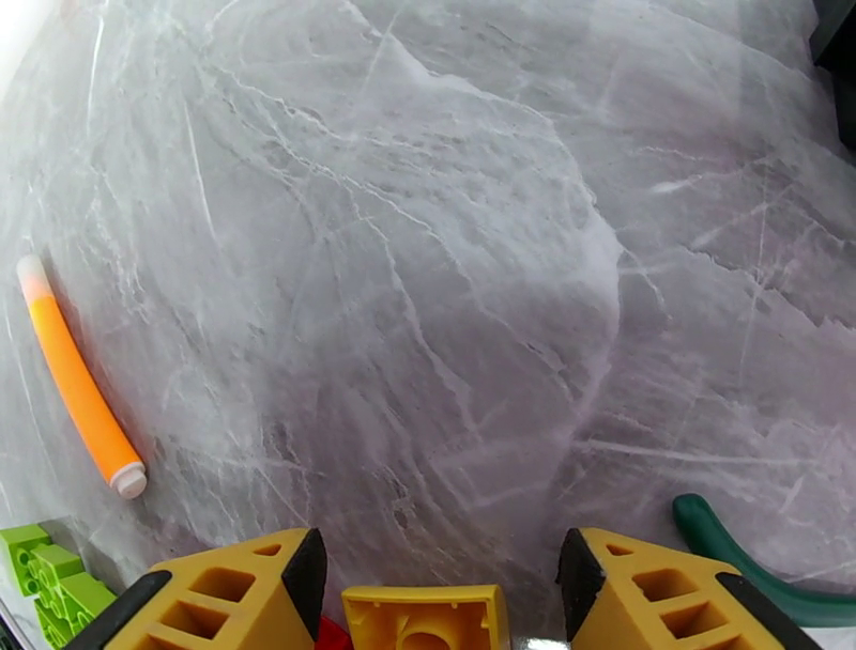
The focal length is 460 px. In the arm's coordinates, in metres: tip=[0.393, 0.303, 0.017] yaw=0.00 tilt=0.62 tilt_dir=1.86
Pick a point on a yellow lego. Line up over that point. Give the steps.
Yellow lego: at (423, 618)
Where the gripper would land: (455, 539)
Error right in the image ≈ -0.004 m
Error up in the image ≈ -0.012 m
Image right, in the arm's axes = (cos(yaw), sin(yaw)) = (cos(0.00), sin(0.00)) = (1.000, 0.000)
Image up, in the arm's axes = (-sin(yaw), cos(yaw)) = (0.000, 1.000)
Move = error right × image right + error up × image up = -0.004 × (1.000, 0.000) + (-0.012) × (0.000, 1.000) = (-0.004, -0.012) m
Target = tip + move = (0.393, 0.303) + (-0.004, -0.012) = (0.389, 0.291) m
Length of the move = √((-0.004)² + (-0.012)²) = 0.013 m
Lined up to begin with (within 0.02 m)? 0.013 < 0.02, so yes
